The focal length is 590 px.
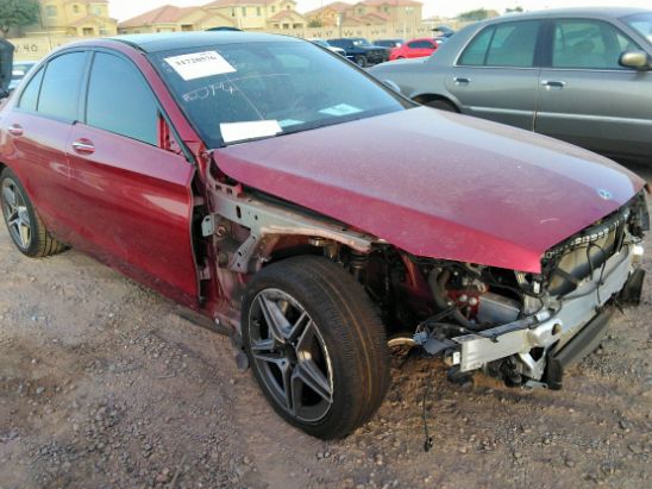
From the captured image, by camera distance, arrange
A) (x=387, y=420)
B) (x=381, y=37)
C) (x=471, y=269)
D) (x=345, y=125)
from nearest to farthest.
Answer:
(x=471, y=269)
(x=387, y=420)
(x=345, y=125)
(x=381, y=37)

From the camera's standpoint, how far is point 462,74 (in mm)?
6461

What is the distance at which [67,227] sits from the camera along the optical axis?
3.98 m

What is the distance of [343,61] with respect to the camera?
13.2ft

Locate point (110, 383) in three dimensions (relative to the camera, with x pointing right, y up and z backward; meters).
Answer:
(-1.11, -0.72, -3.05)

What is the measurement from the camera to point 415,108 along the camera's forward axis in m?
3.69

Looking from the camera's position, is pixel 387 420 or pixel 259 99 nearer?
pixel 387 420

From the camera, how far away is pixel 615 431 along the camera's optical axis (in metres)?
2.54

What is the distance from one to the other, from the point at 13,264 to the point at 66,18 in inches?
3303

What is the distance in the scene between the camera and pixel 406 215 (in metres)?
2.19

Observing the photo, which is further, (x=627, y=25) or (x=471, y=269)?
(x=627, y=25)

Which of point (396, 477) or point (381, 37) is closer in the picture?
point (396, 477)

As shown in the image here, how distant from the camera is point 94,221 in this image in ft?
11.8

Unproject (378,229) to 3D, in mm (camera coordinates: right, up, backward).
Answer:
(196, 57, -2196)

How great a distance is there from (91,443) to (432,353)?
1574 mm

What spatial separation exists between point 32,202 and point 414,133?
291 cm

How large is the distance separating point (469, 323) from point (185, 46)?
232cm

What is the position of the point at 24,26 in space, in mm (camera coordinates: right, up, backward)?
(-34305, 24766, -67149)

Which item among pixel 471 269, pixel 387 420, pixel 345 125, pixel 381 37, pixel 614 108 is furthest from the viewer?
pixel 381 37

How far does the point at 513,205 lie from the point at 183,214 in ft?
4.93

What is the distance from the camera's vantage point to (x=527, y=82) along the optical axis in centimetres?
600

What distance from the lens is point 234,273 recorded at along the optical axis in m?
2.93

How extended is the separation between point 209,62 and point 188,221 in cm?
104
